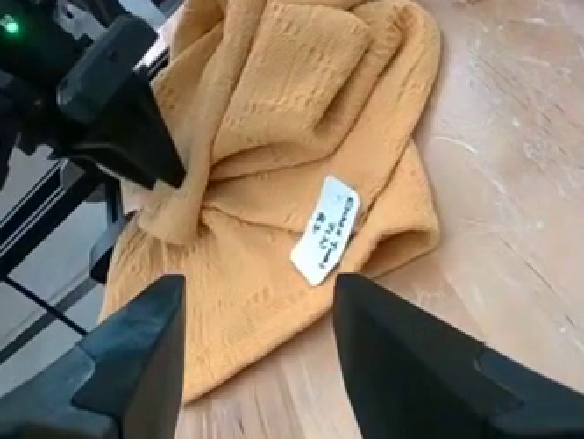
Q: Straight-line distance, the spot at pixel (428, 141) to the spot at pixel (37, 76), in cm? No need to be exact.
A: approximately 21 centimetres
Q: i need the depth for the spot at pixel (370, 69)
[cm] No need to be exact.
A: approximately 32 centimetres
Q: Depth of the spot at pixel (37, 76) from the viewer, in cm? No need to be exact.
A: approximately 29 centimetres
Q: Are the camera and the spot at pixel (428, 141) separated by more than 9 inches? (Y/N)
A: Y
